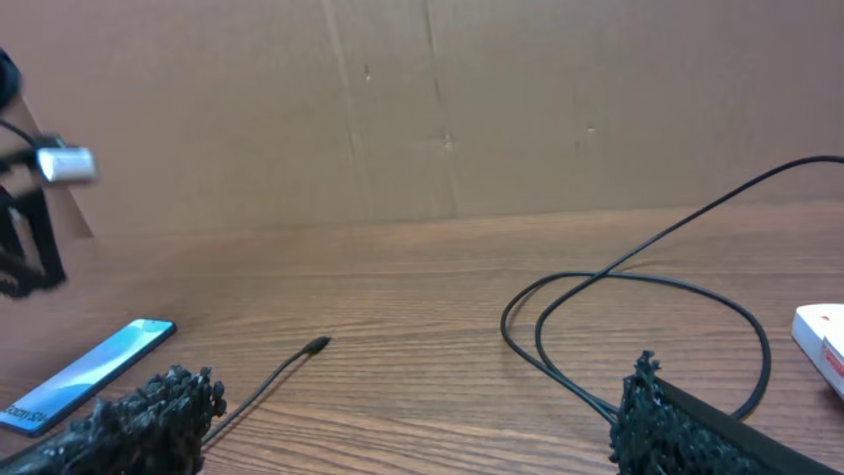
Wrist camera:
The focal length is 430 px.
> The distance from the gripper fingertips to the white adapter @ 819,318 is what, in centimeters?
36.3 centimeters
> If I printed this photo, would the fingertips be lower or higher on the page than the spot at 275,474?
higher
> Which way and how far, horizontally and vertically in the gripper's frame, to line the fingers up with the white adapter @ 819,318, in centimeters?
29.0 centimeters to the right, 11.2 centimeters down
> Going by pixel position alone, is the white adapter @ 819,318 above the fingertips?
yes
